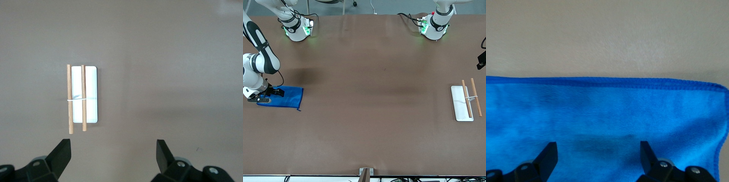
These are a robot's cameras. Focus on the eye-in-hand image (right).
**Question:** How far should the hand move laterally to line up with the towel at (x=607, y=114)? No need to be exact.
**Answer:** 10 millimeters right

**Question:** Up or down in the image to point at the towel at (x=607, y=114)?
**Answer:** Up

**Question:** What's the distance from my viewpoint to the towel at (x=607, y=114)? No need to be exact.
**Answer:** About 161 millimeters

